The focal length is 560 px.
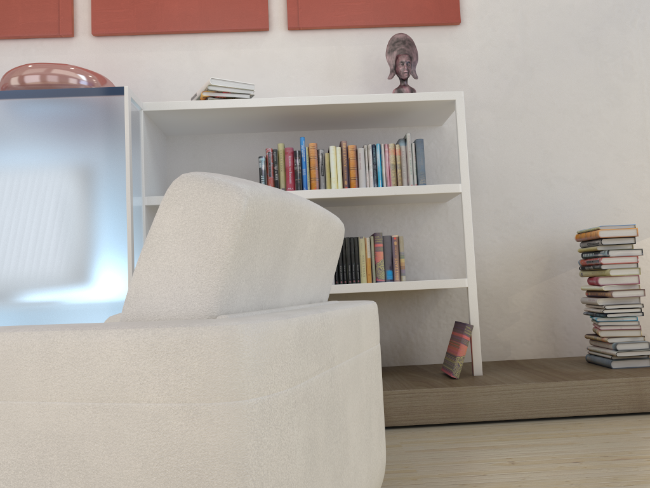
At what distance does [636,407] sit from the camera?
2.45 m

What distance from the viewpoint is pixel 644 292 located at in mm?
2739

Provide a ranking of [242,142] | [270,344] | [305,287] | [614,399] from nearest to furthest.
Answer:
[270,344], [305,287], [614,399], [242,142]

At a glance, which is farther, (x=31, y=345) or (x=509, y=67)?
(x=509, y=67)

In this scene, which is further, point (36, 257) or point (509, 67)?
point (509, 67)

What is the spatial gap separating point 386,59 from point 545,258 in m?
1.43

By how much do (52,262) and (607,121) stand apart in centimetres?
306

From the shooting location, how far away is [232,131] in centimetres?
316

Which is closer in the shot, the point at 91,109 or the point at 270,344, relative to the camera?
the point at 270,344

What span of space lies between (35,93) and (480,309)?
2.49 metres

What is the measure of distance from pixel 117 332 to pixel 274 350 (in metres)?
0.24

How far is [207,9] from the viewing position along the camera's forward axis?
127 inches

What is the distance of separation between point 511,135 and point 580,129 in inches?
16.1

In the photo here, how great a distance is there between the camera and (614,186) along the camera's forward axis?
3255mm

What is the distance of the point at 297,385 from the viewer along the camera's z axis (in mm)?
922

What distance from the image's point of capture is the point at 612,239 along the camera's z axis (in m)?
2.80

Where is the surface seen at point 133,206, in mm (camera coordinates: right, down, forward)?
(-865, -168, 2545)

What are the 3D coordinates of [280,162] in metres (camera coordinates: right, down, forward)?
(-0.22, -0.41, 2.83)

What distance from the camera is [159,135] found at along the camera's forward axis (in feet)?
9.94

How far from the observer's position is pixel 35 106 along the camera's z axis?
2.50 metres

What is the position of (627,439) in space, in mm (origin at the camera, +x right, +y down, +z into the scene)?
(1133, 731, 2110)

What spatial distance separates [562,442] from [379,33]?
2364 millimetres

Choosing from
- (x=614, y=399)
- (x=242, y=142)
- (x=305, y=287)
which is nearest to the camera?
(x=305, y=287)
